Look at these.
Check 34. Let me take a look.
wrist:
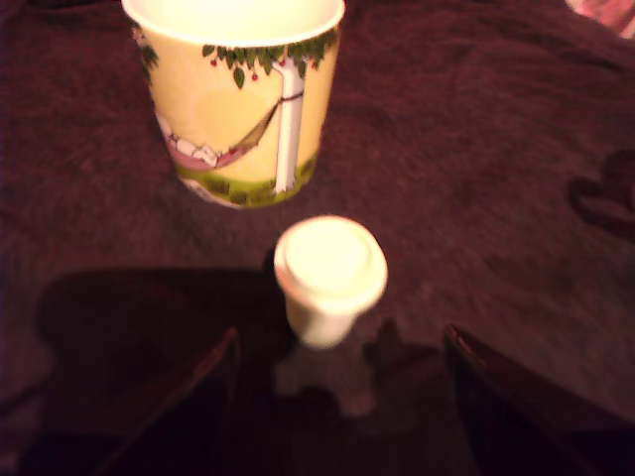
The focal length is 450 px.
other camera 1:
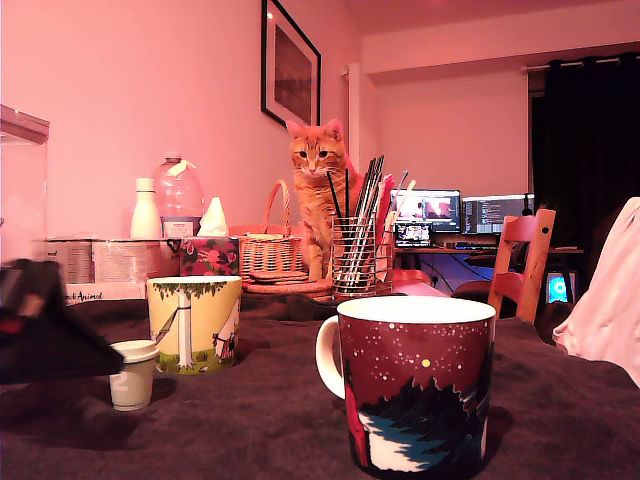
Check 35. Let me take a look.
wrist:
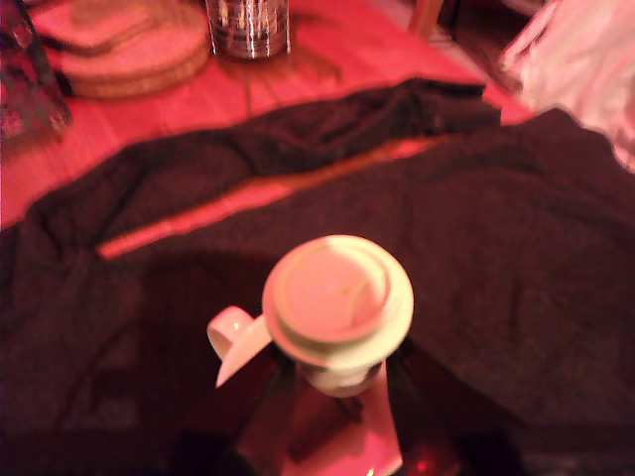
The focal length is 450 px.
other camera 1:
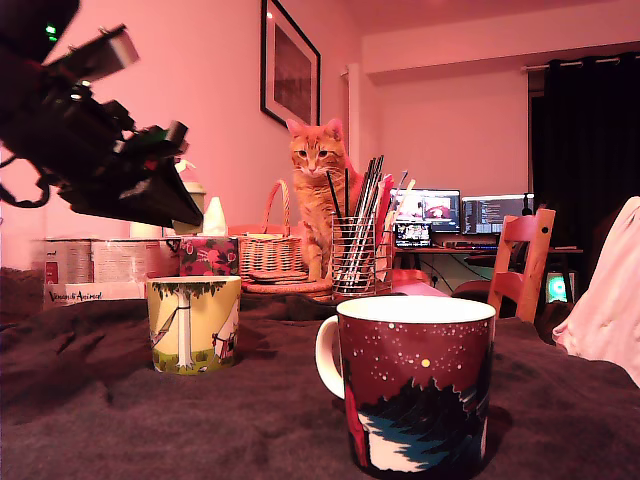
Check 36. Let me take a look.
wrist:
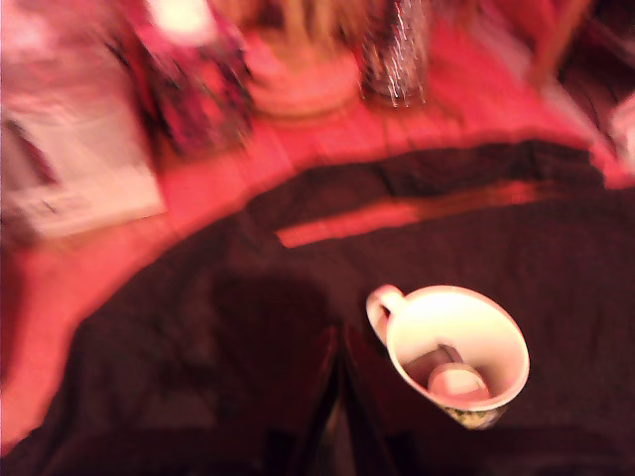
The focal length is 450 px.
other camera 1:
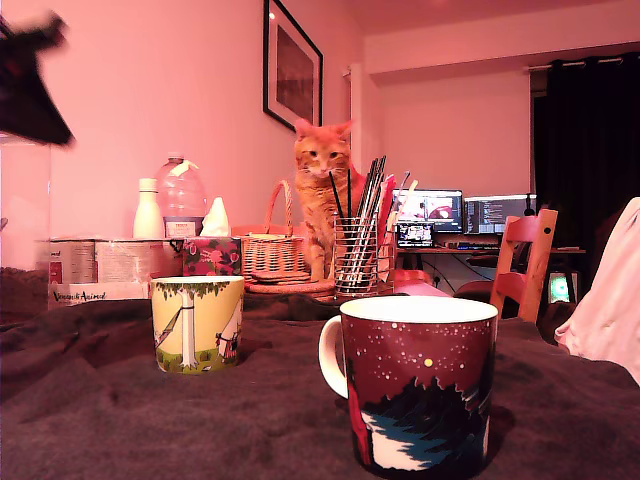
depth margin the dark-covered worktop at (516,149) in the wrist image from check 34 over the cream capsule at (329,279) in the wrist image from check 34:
0.113 m
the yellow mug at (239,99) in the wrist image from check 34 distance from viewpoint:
0.162 m
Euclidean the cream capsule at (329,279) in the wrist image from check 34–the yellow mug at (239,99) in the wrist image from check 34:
0.075 m
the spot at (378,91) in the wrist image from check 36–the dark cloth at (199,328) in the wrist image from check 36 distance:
0.397 m
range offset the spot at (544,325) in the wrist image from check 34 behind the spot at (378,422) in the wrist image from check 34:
0.029 m
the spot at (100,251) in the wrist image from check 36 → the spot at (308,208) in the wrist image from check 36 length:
0.200 m
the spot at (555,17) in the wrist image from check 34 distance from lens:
0.367 m
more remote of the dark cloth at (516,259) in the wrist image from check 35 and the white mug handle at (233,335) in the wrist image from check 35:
the dark cloth
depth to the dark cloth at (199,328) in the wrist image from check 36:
0.359 m
